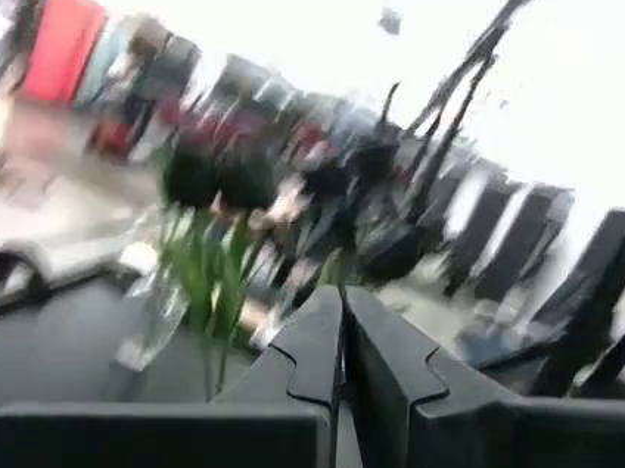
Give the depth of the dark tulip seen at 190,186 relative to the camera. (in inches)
11.1 inches

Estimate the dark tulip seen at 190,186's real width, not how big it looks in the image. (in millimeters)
30 millimeters

